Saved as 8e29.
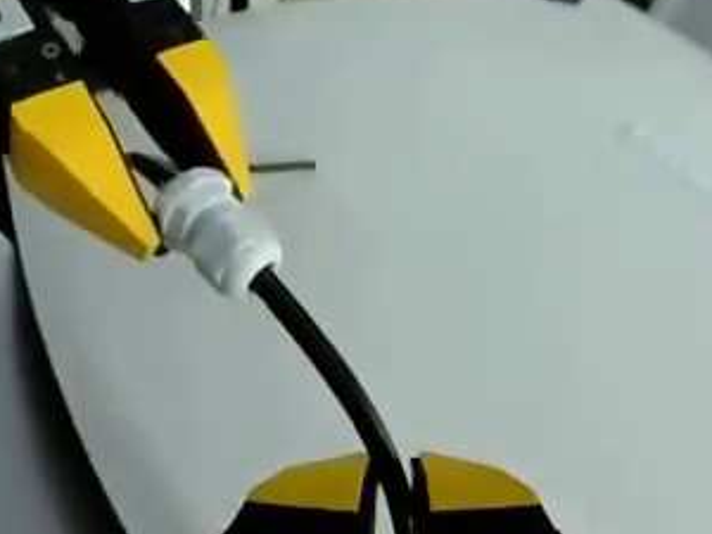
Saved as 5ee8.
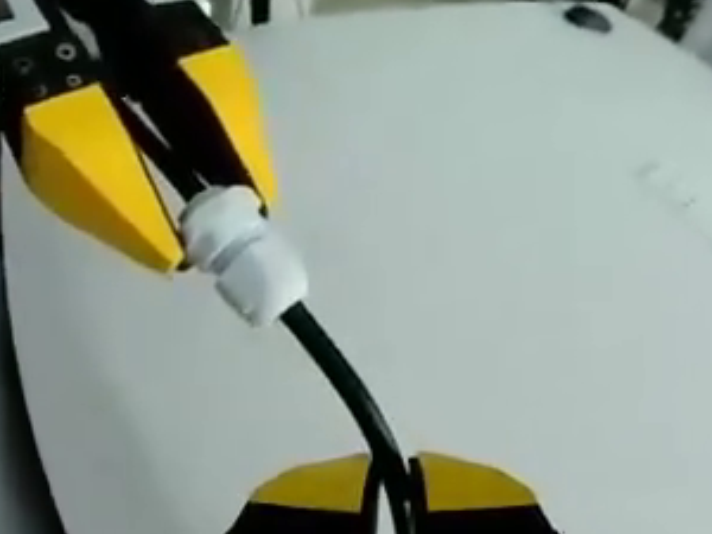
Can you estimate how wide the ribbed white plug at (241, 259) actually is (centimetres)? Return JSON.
{"estimate_cm": 1.7}
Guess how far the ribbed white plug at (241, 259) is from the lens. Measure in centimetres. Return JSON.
{"estimate_cm": 10.3}
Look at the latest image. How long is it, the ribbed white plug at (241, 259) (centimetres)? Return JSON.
{"estimate_cm": 3.2}
